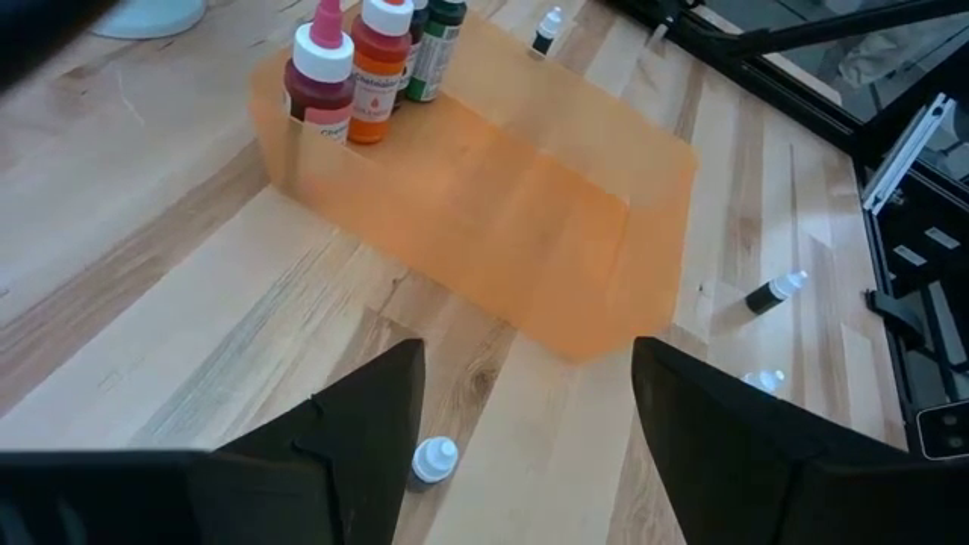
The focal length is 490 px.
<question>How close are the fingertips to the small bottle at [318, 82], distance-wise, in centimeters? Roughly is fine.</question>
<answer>19 cm</answer>
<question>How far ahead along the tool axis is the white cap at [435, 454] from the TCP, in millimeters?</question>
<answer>73 mm</answer>
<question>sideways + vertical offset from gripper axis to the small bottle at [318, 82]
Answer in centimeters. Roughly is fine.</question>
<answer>left: 9 cm, up: 6 cm</answer>
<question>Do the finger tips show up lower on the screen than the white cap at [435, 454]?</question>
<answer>no</answer>
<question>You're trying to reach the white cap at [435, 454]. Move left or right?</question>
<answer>left</answer>
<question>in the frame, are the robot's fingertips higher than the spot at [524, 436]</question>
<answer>yes</answer>
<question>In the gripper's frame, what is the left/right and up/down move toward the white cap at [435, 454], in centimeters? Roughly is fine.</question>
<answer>left: 3 cm, down: 9 cm</answer>
